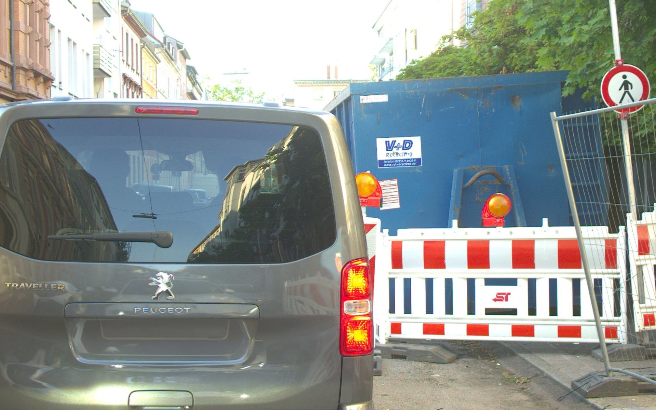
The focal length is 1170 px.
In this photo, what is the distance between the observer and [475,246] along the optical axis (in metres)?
10.3

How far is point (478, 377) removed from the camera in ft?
32.0

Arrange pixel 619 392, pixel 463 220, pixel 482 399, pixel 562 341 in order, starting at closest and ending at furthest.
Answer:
pixel 619 392, pixel 482 399, pixel 562 341, pixel 463 220

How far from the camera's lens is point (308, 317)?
4.75 m

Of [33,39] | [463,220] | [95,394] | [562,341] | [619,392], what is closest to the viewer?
[95,394]

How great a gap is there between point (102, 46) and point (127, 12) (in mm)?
9892

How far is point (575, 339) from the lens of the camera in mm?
9902

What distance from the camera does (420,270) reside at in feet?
34.2

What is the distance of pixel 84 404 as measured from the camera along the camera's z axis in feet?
15.3

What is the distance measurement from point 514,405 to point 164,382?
4237 millimetres

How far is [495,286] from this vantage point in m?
11.8

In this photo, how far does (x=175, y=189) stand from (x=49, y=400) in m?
0.98

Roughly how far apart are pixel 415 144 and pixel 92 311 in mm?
7352

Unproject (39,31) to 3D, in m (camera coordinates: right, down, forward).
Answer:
(-8.33, -4.89, 34.03)

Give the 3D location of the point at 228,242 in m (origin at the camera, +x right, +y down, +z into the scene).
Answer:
(-0.39, 0.17, 4.74)

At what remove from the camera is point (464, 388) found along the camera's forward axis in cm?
916

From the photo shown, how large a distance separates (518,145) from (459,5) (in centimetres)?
4753

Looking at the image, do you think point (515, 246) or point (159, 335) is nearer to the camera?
point (159, 335)

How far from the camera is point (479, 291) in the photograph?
11749 mm

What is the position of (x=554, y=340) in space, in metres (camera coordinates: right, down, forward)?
(1.95, 1.18, 9.98)

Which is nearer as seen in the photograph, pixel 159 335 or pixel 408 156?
pixel 159 335

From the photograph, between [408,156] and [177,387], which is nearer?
[177,387]

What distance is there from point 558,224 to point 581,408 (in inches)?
153
